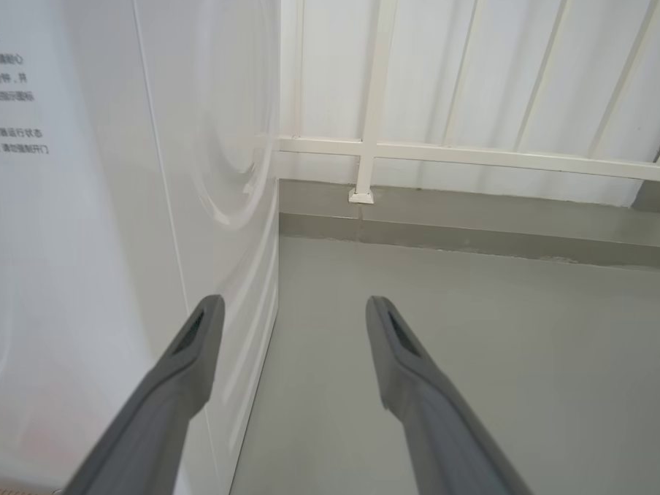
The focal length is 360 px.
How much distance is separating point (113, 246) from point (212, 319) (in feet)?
0.355

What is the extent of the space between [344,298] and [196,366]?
0.818m

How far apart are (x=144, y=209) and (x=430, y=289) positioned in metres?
0.857

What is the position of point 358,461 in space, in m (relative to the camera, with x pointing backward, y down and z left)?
(-0.525, 0.326, -0.043)

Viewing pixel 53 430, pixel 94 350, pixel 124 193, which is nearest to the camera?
pixel 124 193

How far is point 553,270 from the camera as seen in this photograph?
108.9 centimetres

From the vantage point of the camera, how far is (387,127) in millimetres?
1214

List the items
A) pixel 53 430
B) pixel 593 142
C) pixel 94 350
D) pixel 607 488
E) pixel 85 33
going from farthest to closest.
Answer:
pixel 593 142 > pixel 607 488 > pixel 53 430 > pixel 94 350 > pixel 85 33

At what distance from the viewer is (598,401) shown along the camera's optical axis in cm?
68.1

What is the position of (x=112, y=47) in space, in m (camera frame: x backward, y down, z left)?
(-0.149, -0.087, 0.094)

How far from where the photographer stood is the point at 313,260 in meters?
1.027

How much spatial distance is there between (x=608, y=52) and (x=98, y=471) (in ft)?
4.499

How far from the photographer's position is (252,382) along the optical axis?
56.8cm

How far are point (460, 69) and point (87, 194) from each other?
1.154 meters

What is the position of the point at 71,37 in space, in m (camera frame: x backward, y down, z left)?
(-0.127, -0.080, 0.097)

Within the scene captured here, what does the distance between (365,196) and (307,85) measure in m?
0.391

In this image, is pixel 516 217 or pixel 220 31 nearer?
pixel 220 31

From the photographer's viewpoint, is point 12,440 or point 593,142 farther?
point 593,142

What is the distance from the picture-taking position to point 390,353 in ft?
0.290

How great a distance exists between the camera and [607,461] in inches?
22.49

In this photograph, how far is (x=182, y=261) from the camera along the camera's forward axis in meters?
0.239

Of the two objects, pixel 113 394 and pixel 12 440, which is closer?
pixel 113 394

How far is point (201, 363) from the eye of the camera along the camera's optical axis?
79 mm
